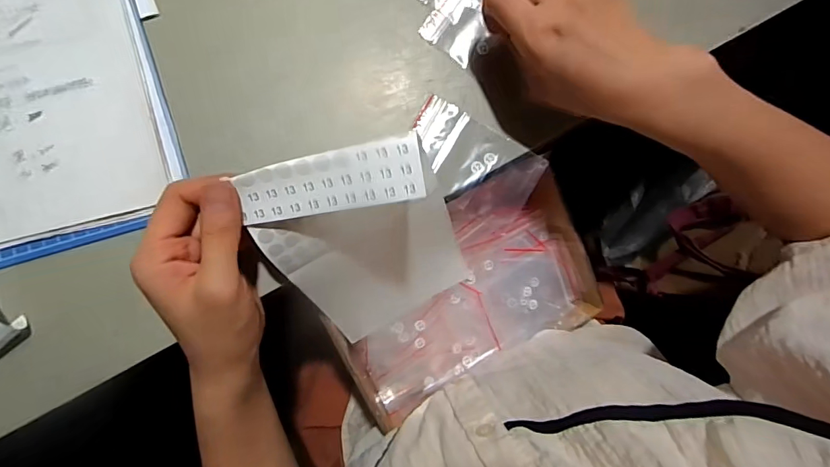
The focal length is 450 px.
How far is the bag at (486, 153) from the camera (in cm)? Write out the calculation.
Edge pixels: (428, 97), (546, 167)
True span ≈ 10.9 cm
Apparent span = √((546 − 428)² + (167 − 97)²) = 137 px
Distance from the camera = focal length × true span / apparent span = 450 × 10.9 / 137 = 35.8 cm
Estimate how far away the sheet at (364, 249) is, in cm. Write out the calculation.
Edge pixels: (262, 254), (443, 195)
True span ≈ 14.3 cm
Apparent span = √((443 − 262)² + (254 − 195)²) = 190 px
Distance from the camera = focal length × true span / apparent span = 450 × 14.3 / 190 = 33.9 cm
